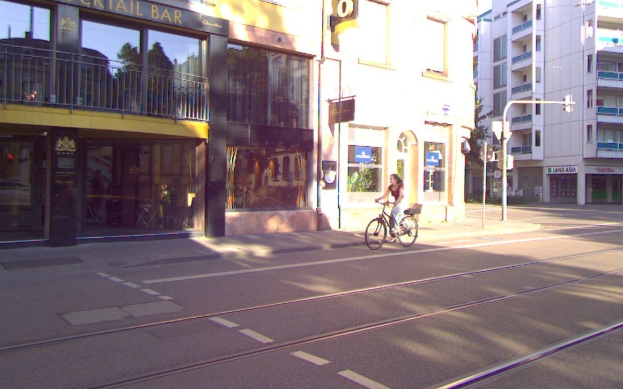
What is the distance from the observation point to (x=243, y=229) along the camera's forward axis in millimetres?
14015

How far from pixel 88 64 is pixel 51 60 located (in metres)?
0.76

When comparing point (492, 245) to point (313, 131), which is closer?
point (492, 245)

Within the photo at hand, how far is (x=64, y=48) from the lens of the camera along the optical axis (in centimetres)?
1106

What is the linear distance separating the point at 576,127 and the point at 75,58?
41601 millimetres

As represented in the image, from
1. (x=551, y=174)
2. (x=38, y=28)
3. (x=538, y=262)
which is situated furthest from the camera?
(x=551, y=174)

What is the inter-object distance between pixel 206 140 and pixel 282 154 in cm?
362

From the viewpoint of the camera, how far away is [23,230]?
39.3ft

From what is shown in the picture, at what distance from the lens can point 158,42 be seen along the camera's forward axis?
12.8 metres

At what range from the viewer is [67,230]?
11.3m

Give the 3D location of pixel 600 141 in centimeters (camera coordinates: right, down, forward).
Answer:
(2331, -409, 4172)

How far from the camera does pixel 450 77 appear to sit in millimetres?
19219

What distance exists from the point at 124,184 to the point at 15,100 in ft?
26.2

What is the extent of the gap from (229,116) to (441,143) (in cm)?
901

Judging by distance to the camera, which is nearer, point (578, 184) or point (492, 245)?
point (492, 245)

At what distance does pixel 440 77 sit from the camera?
61.9 feet

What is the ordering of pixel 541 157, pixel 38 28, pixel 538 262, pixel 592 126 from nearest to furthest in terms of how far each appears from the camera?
pixel 538 262 → pixel 38 28 → pixel 592 126 → pixel 541 157

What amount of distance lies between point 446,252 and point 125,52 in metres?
8.47

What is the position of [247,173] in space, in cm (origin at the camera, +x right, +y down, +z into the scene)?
(-222, -70, 1847)

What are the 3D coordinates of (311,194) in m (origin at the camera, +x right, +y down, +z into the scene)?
(0.00, 0.00, 15.45)

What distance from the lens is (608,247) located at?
1182cm

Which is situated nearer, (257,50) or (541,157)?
(257,50)

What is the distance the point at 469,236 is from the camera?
14.0 metres
